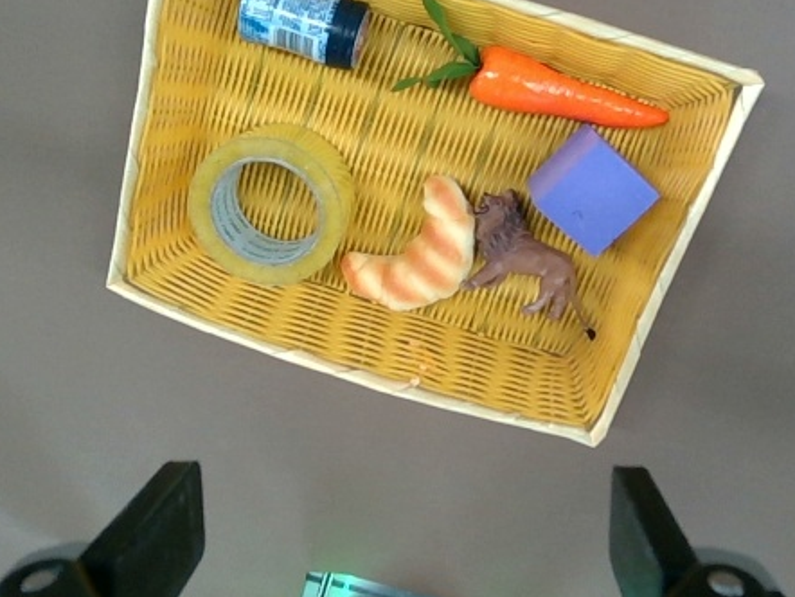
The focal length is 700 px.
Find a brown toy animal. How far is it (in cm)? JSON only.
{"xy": [513, 252], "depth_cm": 52.0}
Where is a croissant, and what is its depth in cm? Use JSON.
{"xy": [421, 276], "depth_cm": 52.3}
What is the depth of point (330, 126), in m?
0.529
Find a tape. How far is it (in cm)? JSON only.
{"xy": [261, 258], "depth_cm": 51.8}
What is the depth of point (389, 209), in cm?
54.6
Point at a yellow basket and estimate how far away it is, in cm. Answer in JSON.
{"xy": [473, 356], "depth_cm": 55.5}
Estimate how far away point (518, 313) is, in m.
0.561
